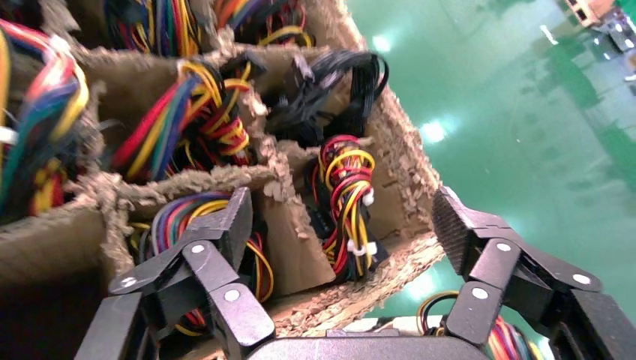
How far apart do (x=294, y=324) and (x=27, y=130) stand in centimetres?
13.0

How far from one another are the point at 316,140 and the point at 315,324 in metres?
0.141

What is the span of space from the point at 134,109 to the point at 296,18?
15.1 cm

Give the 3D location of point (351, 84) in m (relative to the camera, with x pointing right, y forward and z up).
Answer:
(0.025, 0.262, 0.080)

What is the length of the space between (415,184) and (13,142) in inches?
8.67

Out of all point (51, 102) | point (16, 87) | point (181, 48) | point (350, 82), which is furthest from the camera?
point (350, 82)

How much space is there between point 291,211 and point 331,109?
107 mm

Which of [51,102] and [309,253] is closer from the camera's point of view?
[51,102]

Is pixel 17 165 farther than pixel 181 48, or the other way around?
pixel 181 48

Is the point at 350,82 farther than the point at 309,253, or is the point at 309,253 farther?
the point at 350,82

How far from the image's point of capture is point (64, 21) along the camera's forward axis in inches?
6.90

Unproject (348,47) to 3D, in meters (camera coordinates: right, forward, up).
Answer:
(0.023, 0.270, 0.113)

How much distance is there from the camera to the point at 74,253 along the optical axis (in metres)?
0.166

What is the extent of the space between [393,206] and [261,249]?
0.108 meters

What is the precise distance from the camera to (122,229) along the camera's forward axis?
5.81 inches

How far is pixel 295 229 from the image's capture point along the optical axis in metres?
0.194

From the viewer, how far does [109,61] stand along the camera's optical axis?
0.170m

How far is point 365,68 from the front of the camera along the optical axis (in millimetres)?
236

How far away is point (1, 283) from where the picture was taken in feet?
0.528

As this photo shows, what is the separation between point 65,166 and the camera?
5.22 inches

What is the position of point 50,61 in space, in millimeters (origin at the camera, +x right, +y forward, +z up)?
(-107, 129, 49)

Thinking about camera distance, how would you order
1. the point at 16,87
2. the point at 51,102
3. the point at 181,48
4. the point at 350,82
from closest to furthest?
1. the point at 51,102
2. the point at 16,87
3. the point at 181,48
4. the point at 350,82

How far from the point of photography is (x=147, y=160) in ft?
0.551
